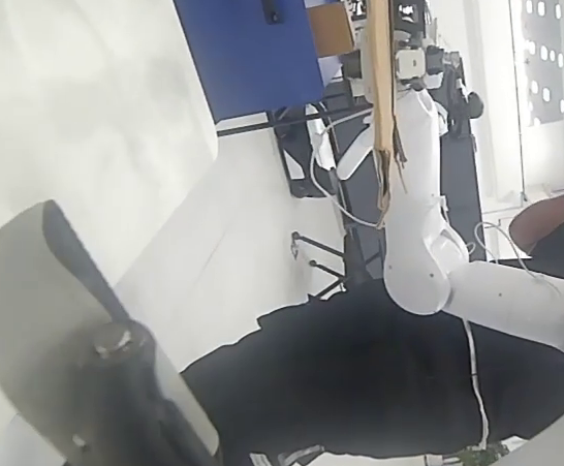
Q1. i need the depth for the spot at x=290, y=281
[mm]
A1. Roughly 3353 mm from the viewpoint.

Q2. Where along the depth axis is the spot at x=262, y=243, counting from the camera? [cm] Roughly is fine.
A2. About 298 cm.

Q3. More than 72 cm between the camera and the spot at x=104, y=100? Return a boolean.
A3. false

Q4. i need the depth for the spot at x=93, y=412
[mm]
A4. The depth is 83 mm.

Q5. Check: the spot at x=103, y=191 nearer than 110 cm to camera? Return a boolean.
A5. true

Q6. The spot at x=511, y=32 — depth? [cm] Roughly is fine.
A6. Roughly 626 cm from the viewpoint.

